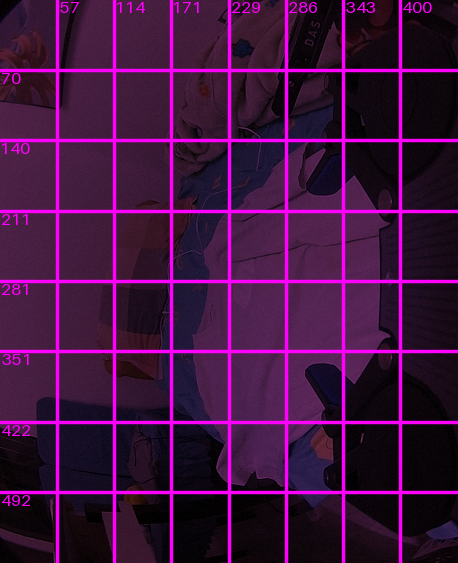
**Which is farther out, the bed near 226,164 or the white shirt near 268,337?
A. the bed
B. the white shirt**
A

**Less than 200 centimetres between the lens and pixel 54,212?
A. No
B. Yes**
B

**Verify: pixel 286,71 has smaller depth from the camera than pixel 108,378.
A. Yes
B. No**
A

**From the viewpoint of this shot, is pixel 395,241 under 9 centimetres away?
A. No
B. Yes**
B

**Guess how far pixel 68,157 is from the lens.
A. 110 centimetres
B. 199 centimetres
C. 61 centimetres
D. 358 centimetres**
A

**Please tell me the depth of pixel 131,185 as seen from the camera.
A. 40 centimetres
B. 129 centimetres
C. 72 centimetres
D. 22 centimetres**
B

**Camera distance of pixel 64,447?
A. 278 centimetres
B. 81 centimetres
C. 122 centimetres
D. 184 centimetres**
B

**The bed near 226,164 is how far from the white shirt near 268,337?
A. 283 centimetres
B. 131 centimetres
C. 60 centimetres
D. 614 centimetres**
C

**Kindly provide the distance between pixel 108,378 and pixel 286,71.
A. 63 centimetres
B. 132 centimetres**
B

